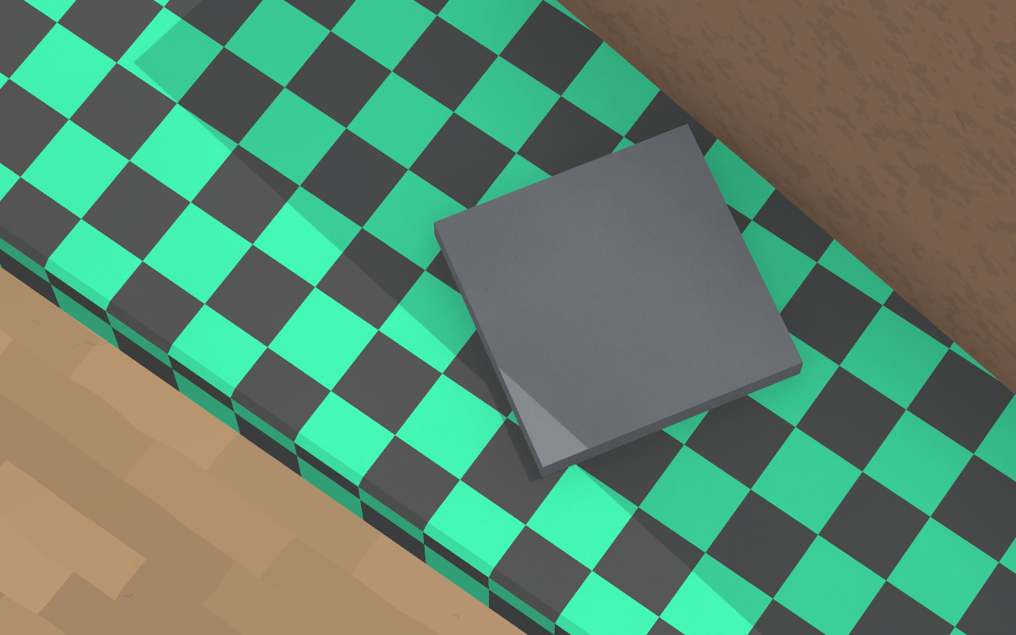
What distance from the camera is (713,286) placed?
64.1cm

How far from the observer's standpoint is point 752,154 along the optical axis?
65.3cm

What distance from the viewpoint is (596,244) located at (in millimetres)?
645

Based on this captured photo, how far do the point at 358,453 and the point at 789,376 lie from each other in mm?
97

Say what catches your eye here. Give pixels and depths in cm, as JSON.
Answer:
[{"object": "tile", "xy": [617, 299], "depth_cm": 64.0}]

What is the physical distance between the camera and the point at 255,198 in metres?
0.66

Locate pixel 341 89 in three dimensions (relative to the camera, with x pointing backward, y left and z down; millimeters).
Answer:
(-666, 38, -52)

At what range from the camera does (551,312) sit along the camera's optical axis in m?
0.64

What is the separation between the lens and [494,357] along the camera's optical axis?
0.64 m

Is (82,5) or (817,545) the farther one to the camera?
(82,5)

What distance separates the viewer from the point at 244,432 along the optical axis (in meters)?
0.66

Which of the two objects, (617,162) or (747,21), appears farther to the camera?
(617,162)

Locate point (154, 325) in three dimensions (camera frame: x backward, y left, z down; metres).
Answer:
(-0.646, 0.079, 0.002)

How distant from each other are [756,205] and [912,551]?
0.09 m

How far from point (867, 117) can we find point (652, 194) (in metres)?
0.07

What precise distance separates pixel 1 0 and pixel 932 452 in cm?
23.8

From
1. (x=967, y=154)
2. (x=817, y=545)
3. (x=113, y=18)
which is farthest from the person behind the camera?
(x=113, y=18)

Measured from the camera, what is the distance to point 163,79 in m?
0.67
